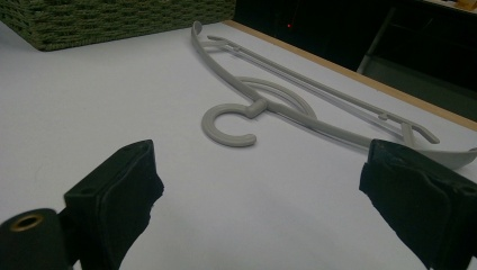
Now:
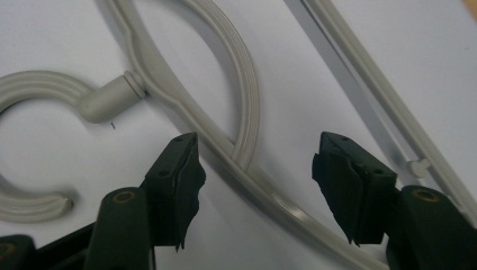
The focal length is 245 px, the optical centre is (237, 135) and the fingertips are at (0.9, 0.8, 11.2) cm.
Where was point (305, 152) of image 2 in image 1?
[335, 121]
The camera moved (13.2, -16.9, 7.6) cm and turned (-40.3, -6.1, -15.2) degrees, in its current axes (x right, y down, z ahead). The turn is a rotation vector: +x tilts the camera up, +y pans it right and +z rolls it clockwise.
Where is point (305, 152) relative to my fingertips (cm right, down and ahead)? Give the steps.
Same point in image 1: (335, 121)
Lens distortion: small
Without the rotation = (335, 121) rotated by (40.3, 6.1, 15.2) degrees = (435, -54)
Shift in y = -54 - 152 = -206 px
Pixels from centre = -54 - 135 = -189 px
Depth = (focal length * move down - pixels from centre * move ahead) / shift = (245 * (-16.9) - (-189) * 7.6) / (-206) = (-4140.5 - (-1436.4)) / (-206) = -2704.1 / (-206) = 13.1 cm
Right of the camera = (x - centre x) * depth / focal length = (305 - 237) * 13.1 / 245 = 3.6 cm
Down from the camera = (y - centre y) * depth / focal length = (152 - 135) * 13.1 / 245 = 0.9 cm
From the fingertips = (right, down, depth) - fingertips = (3.6, 0.9, 13.1) - (0.9, 0.8, 11.2) = (2.7, 0.1, 1.9) cm
Between the fingers? no
